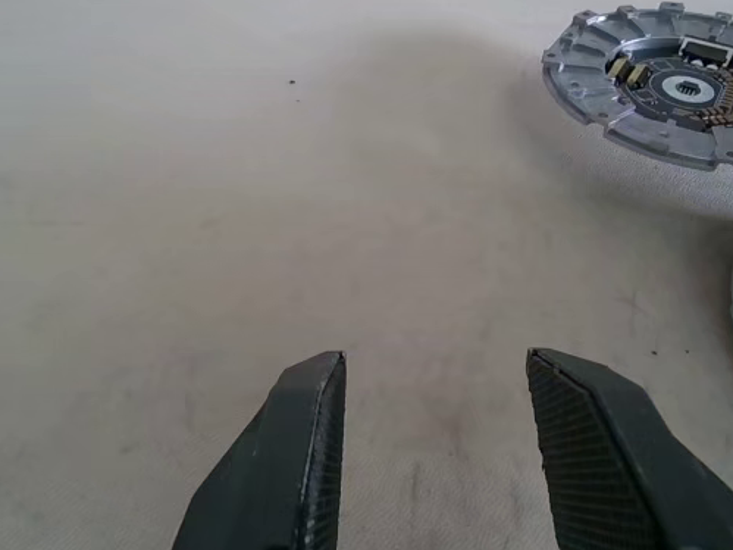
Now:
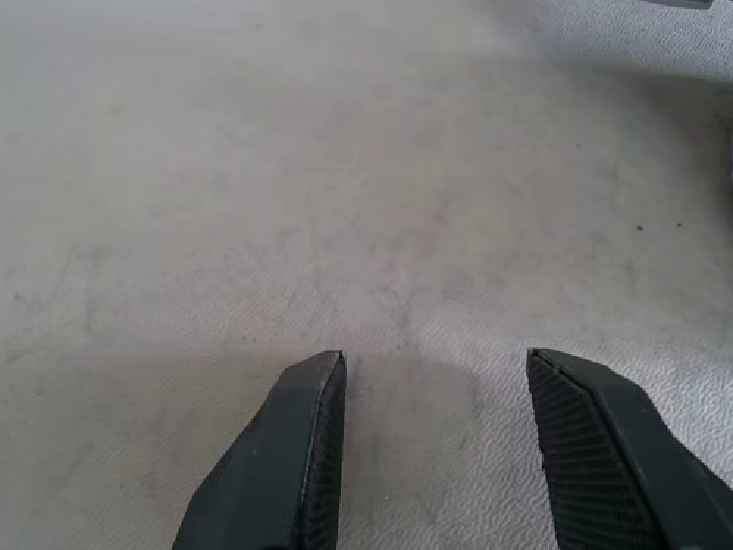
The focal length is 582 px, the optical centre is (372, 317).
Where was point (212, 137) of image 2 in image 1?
[289, 253]
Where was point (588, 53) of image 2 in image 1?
[609, 190]
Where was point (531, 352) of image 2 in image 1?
on the gripper
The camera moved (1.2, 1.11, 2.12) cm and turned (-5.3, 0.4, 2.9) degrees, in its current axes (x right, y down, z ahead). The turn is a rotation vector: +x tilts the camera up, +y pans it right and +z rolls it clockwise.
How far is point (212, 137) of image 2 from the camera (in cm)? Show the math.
Same point in image 1: (289, 253)
Lens distortion: small
With the camera's turn undone = (289, 253) rotated by (5.3, -0.4, -2.9) degrees = (279, 202)
Shift in x = 279 - 212 = 67 px
Pixels from centre = 279 - 372 = -93 px
Depth = (focal length · move right - pixels from centre · move ahead) / shift = (582 · 1.2 - (-93) · 2.12) / 67 = (698.4 - (-197.16)) / 67 = 895.56 / 67 = 13.4 cm
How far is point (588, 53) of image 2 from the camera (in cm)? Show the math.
Same point in image 1: (609, 190)
Lens distortion: small
With the camera's turn undone = (609, 190) rotated by (5.3, -0.4, -2.9) degrees = (602, 121)
Shift in y = 121 - 53 = 68 px
Pixels from centre = 121 - 317 = -196 px
Depth = (focal length · move down - pixels from centre · move ahead) / shift = (582 · 1.11 - (-196) · 2.12) / 68 = (646.02 - (-415.52)) / 68 = 1061.54 / 68 = 15.6 cm
